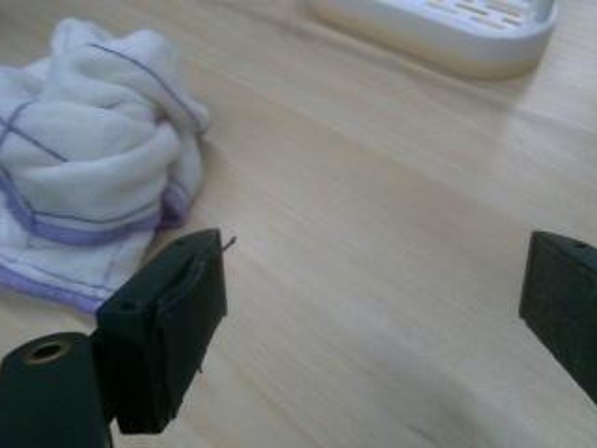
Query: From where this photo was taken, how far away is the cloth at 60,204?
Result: 16.1 cm
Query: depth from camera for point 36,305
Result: 17.7 cm
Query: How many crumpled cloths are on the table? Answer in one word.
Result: One
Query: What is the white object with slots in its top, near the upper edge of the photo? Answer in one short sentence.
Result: It looks like a small draining tray or holder, such as a soap dish.
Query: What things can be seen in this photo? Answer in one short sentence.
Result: There is a white cloth with purple edging, a white slotted holder, a light wooden surface and the black gripper fingers.
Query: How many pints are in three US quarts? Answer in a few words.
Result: Six pints
